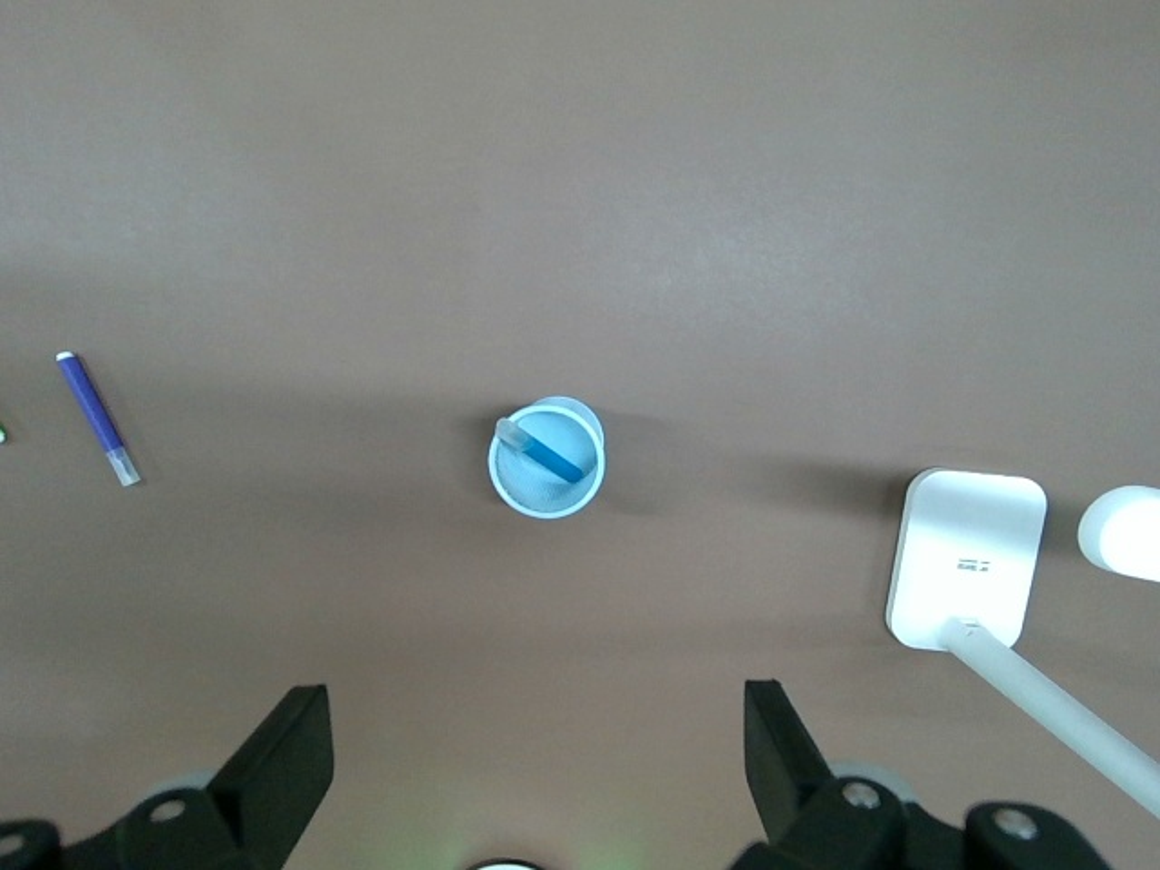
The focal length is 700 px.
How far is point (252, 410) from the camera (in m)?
0.645
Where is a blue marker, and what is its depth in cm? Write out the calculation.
Pixel: (69, 363)
Opposite edges: (64, 352), (132, 482)
Size in pixels = sqrt((132 - 64)^2 + (482 - 352)^2) = 147 px
Real size: about 13.1 cm
Depth = focal length * real size / size in pixels = 700 * 13.1 / 147 = 62.4 cm
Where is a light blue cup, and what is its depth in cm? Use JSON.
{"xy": [537, 481], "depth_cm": 62.0}
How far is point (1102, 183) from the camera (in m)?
0.581
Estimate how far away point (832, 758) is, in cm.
68.0
